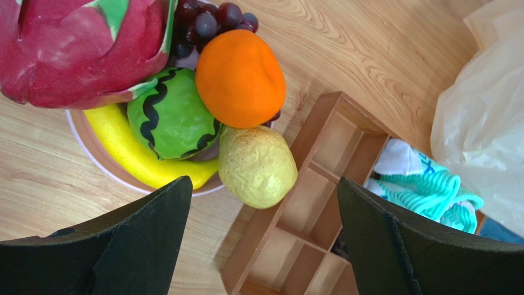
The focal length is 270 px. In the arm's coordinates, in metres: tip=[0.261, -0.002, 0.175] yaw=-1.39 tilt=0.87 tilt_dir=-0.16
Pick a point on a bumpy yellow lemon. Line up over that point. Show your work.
Bumpy yellow lemon: pixel (257, 166)
Spot straight below the gripper: (229, 165)
Gap right in the image ≈ 0.020 m
Gap up in the image ≈ 0.000 m
Image right, in the arm's axes = (cos(yaw), sin(yaw)) = (cos(-1.39), sin(-1.39)) = (0.180, -0.984)
Image up, in the arm's axes = (-sin(yaw), cos(yaw)) = (0.984, 0.180)
Move = gap right × image right + gap up × image up = 0.020 × (0.180, -0.984) + 0.000 × (0.984, 0.180) = (0.004, -0.020) m
Goal = tip + move = (0.261, -0.002) + (0.004, -0.020) = (0.265, -0.022) m
Distance to move = √(0.004² + (-0.020)²) = 0.02040 m
Already lined up (within 0.02 m)? 0.02040 ≥ 0.02, so no
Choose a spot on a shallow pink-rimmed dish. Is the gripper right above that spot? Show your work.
Shallow pink-rimmed dish: pixel (83, 138)
Spot straight below the gripper: (229, 165)
Gap right in the image ≈ -0.119 m
Gap up in the image ≈ 0.021 m
Image right, in the arm's axes = (cos(yaw), sin(yaw)) = (cos(-1.39), sin(-1.39)) = (0.180, -0.984)
Image up, in the arm's axes = (-sin(yaw), cos(yaw)) = (0.984, 0.180)
Move = gap right × image right + gap up × image up = -0.119 × (0.180, -0.984) + 0.021 × (0.984, 0.180) = (-0.001, 0.121) m
Goal = tip + move = (0.261, -0.002) + (-0.001, 0.121) = (0.260, 0.119) m
Distance to move = √((-0.001)² + 0.121²) = 0.121 m
Lined up (within 0.02 m)? 0.121 ≥ 0.02, so no
